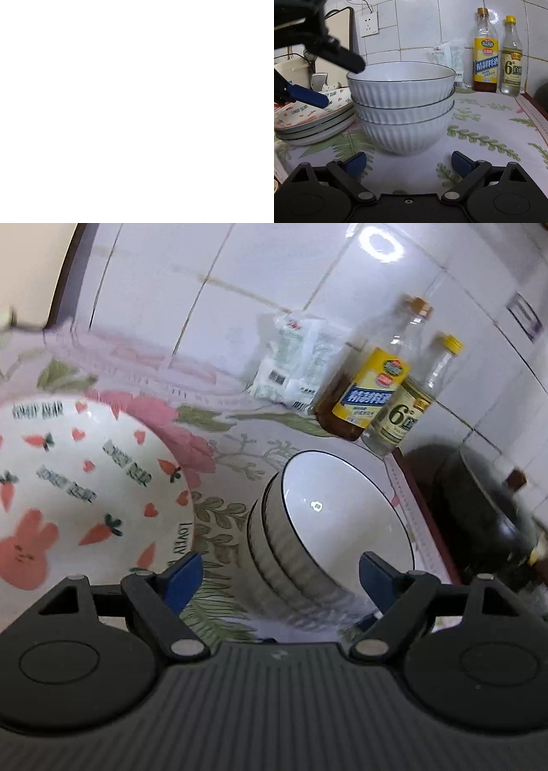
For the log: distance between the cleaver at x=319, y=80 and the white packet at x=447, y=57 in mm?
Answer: about 583 mm
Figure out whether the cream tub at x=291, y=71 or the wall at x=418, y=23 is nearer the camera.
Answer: the wall
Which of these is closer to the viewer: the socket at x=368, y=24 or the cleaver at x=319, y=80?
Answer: the socket
